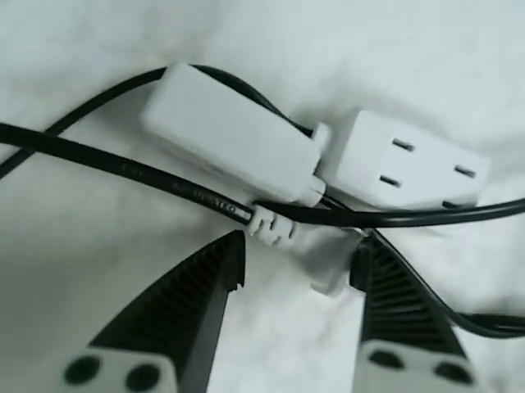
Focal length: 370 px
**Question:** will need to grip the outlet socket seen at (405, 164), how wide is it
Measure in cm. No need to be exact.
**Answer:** Roughly 3 centimeters.

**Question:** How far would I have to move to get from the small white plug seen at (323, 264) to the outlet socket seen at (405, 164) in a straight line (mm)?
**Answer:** They're about 45 millimeters apart.

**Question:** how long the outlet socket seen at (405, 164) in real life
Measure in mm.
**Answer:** Probably 49 millimeters.

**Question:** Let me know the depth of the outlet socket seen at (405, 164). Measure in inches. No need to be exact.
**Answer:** 5 inches or so.

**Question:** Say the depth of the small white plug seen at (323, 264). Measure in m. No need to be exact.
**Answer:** I'd estimate 0.13 meters.

